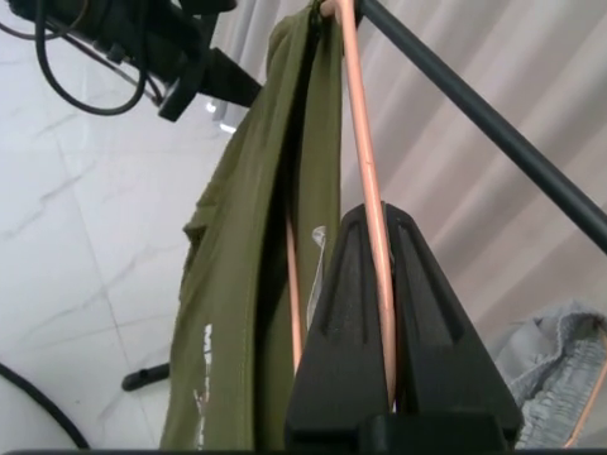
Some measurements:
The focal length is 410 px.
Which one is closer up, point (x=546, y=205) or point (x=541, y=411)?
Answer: point (x=541, y=411)
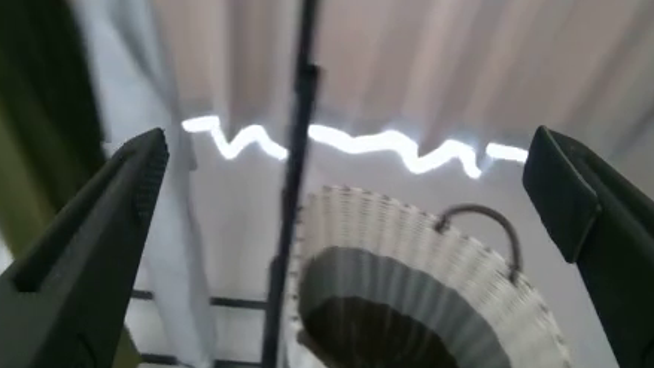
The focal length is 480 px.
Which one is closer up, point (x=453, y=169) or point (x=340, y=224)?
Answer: point (x=340, y=224)
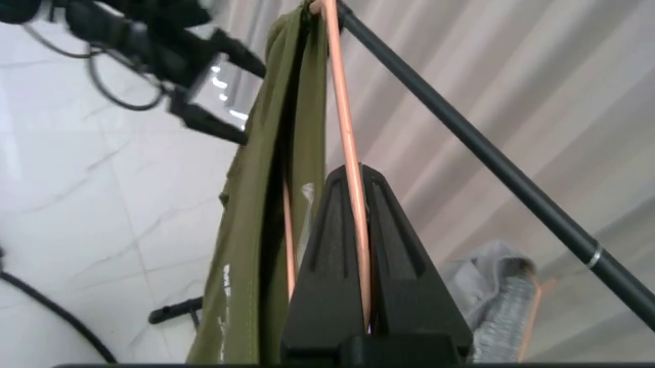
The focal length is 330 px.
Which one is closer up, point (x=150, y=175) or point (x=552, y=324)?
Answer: point (x=552, y=324)
